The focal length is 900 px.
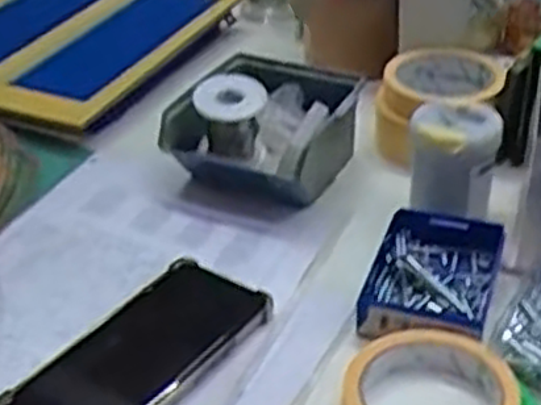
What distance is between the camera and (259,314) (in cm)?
58.0

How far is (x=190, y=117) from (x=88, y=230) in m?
0.125

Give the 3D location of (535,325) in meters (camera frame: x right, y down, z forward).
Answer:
(0.163, 0.076, 0.545)

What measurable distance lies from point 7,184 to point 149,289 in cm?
19.0

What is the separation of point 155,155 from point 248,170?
0.080m

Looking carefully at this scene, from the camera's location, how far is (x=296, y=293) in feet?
1.991

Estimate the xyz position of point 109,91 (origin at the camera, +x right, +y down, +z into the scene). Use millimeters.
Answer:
(-143, -99, 822)

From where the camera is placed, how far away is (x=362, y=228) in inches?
25.44

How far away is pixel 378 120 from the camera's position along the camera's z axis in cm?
77.5

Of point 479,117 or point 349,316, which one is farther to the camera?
point 479,117

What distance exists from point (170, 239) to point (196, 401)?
18.2 centimetres

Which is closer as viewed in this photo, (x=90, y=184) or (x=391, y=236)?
(x=391, y=236)

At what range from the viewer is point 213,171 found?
714 mm

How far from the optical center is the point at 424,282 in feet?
1.925

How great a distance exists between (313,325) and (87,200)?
0.231 meters

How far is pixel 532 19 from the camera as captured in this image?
895 millimetres

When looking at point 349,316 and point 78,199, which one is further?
point 78,199

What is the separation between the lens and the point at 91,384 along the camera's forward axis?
1.773ft

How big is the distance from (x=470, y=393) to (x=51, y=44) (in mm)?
646

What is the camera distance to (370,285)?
1.897 ft

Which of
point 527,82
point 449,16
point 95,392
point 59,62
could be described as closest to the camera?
point 95,392

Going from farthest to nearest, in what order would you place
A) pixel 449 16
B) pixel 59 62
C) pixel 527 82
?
pixel 59 62 → pixel 449 16 → pixel 527 82

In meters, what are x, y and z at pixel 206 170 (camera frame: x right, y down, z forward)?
(-0.051, -0.025, 0.726)
